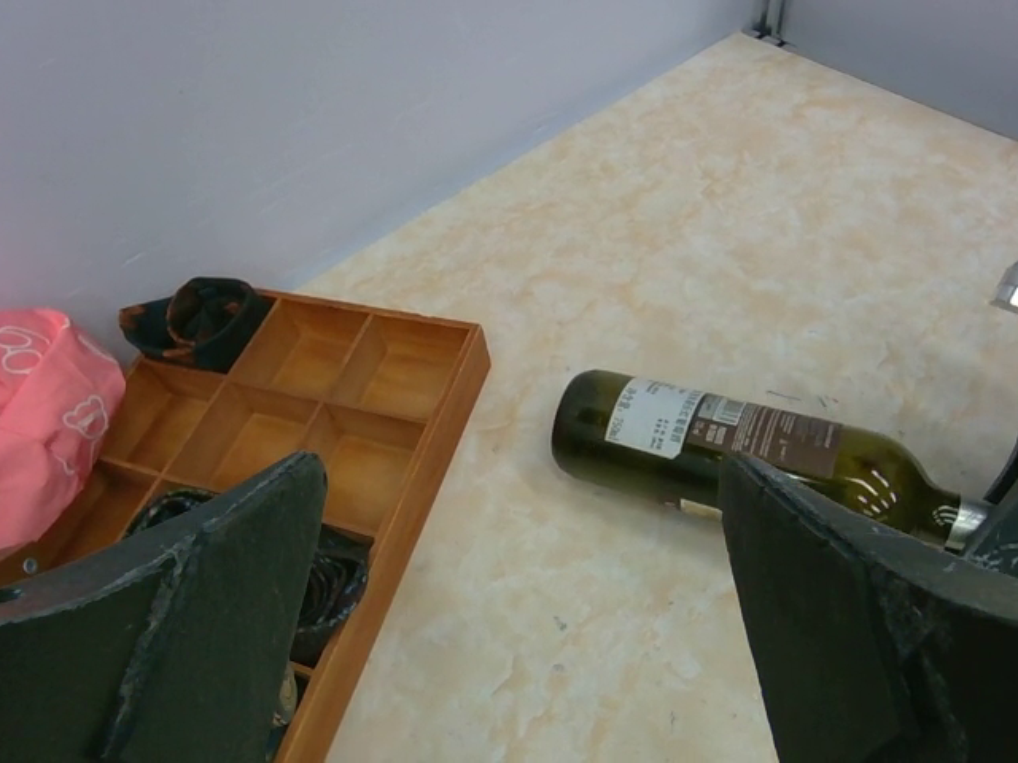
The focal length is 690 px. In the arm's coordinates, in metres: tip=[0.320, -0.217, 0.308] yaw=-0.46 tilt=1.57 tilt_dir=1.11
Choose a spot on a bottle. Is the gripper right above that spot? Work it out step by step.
Bottle: at (644, 436)
Spot straight below the gripper: (606, 758)
Offset right in the picture ≈ 0.040 m
Offset up in the picture ≈ 0.157 m
Picture right, in the arm's axes = (cos(yaw), sin(yaw)) = (cos(-0.46), sin(-0.46)) = (0.896, -0.444)
Picture up, in the arm's axes = (-sin(yaw), cos(yaw)) = (0.444, 0.896)
Move = offset right × picture right + offset up × picture up = 0.040 × (0.896, -0.444) + 0.157 × (0.444, 0.896) = (0.106, 0.123) m
New position = tip + move = (0.320, -0.217) + (0.106, 0.123) = (0.426, -0.094) m
Length of the move = √(0.106² + 0.123²) = 0.162 m
Lined up (within 0.02 m)? 0.162 ≥ 0.02, so no
